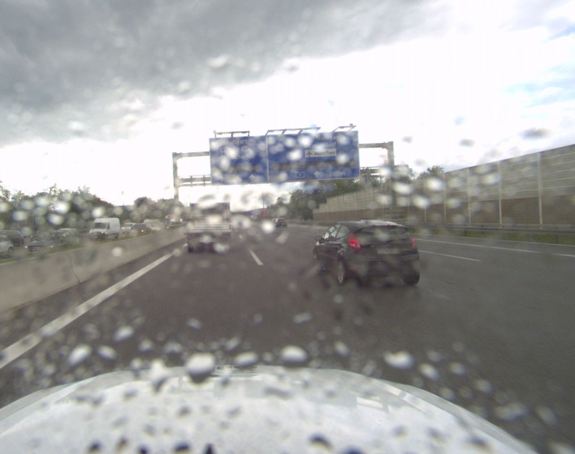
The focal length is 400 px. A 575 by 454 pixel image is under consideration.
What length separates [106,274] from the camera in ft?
34.6

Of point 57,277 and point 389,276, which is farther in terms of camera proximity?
point 57,277

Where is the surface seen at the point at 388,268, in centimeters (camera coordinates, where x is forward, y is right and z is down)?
(739, 168, 70)

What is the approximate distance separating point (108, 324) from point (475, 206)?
122 feet

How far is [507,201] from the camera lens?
1328 inches

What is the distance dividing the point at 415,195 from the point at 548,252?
32.0 metres

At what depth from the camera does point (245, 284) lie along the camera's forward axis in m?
9.27

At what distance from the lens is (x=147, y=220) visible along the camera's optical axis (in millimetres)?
71221

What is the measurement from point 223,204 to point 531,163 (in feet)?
79.0

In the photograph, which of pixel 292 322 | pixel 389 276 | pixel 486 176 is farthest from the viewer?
pixel 486 176

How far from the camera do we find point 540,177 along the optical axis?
99.9 ft

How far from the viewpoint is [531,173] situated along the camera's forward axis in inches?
1235

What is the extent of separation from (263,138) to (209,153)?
21.3 feet

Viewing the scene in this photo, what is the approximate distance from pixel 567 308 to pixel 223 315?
546 centimetres

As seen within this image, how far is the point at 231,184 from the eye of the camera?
44.9 meters

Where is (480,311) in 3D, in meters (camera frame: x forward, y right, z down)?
(6.98, 2.97, 1.31)

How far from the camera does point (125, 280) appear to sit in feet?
31.3

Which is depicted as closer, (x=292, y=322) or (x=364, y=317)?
(x=292, y=322)

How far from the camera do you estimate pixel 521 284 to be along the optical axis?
31.7 ft

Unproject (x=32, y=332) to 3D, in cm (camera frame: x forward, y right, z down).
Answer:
(497, -352, 145)

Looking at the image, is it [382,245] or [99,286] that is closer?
[382,245]

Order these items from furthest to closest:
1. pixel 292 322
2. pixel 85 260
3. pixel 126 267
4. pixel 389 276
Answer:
pixel 126 267
pixel 85 260
pixel 389 276
pixel 292 322

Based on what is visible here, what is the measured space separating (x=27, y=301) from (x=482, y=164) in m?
36.7
